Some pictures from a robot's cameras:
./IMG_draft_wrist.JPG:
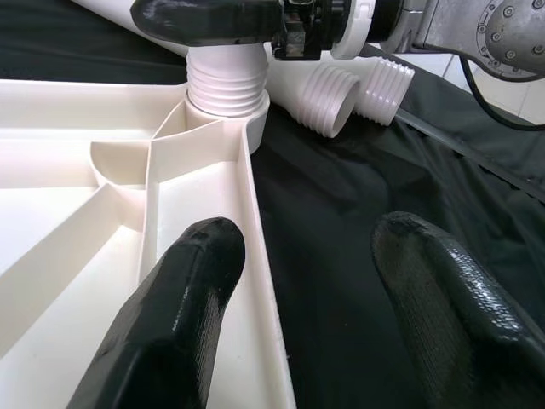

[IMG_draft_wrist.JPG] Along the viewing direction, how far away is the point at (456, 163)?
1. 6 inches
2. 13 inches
2.

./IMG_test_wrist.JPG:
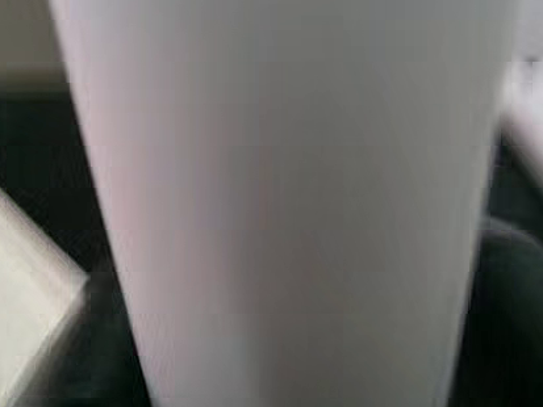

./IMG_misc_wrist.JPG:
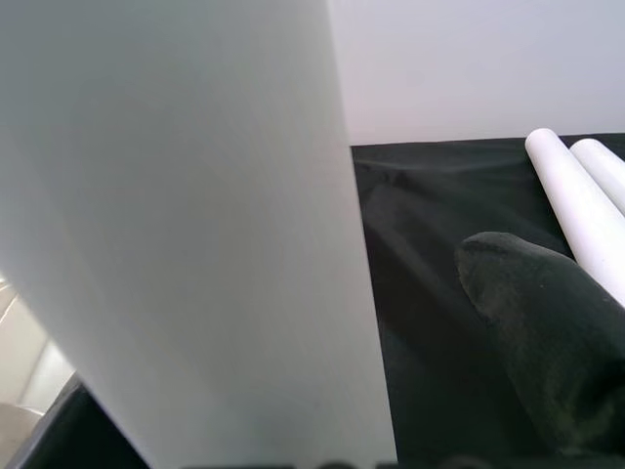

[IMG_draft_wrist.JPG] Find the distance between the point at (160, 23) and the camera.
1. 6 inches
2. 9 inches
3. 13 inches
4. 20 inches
1.

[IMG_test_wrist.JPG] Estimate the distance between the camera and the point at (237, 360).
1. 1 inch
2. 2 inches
2.

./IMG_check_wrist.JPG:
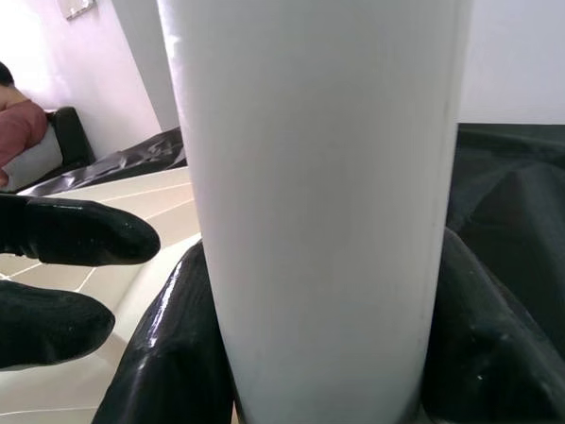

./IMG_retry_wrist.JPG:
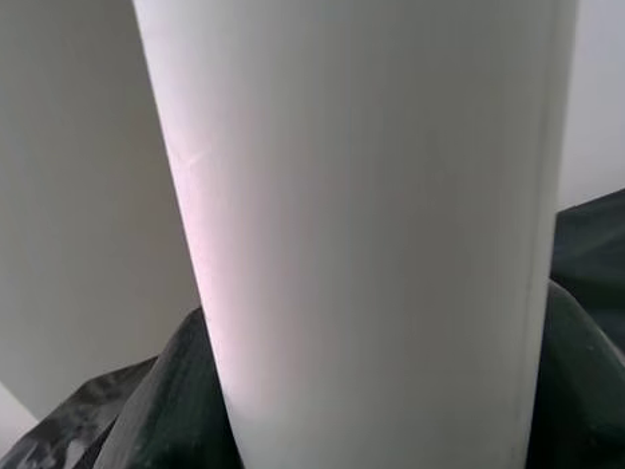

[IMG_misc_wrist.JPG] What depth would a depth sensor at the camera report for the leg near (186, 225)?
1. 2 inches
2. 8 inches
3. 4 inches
1.

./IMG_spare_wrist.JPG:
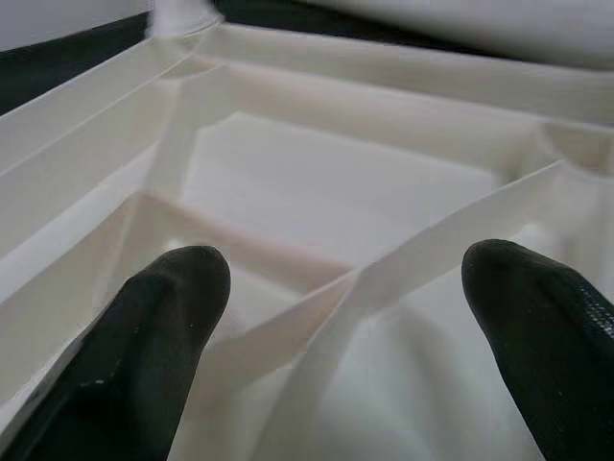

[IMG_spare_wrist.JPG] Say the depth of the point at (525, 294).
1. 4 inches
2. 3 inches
2.

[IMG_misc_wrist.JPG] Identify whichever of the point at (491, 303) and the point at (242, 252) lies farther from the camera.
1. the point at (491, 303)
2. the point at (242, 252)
1.

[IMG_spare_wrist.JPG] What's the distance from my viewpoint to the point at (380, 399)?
5 inches

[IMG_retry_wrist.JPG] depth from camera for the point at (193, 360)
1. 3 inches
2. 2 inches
1.

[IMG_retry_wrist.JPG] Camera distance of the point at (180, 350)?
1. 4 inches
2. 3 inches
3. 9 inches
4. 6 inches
2.

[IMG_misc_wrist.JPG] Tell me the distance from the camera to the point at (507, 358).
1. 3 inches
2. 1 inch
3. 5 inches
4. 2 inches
1.

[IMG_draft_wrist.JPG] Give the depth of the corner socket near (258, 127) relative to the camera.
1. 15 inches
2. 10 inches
2.

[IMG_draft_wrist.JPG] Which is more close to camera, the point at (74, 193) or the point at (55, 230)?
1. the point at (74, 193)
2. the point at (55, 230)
2.

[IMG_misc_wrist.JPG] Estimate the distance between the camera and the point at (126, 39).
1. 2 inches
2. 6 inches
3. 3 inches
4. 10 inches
1.

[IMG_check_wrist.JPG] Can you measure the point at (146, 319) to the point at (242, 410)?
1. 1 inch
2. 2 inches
1.

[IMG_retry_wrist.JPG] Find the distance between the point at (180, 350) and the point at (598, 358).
2 inches

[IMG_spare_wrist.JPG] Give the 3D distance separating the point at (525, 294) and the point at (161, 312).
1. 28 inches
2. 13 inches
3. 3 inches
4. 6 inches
3.

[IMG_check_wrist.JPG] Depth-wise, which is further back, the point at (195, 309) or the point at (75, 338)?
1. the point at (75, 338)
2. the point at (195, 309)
1.

